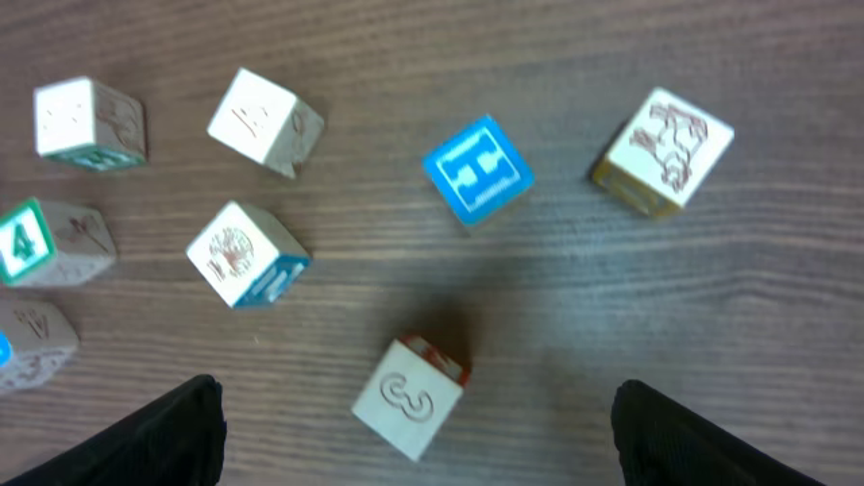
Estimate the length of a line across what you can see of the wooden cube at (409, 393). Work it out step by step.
Physical size ~ 2.9 cm
Edge pixels: (375, 371), (445, 417)
Size in pixels = sqrt((445 - 375)**2 + (417 - 371)**2) = 84 px
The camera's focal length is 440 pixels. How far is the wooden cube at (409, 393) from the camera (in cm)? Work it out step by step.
Depth = focal length * physical size / size in pixels = 440 * 2.9 / 84 = 15.2 cm
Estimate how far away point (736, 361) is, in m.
0.164
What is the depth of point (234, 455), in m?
0.196
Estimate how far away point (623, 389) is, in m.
0.091
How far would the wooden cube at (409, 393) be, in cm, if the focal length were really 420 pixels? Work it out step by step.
Depth = focal length * physical size / size in pixels = 420 * 2.9 / 84 = 14.5 cm
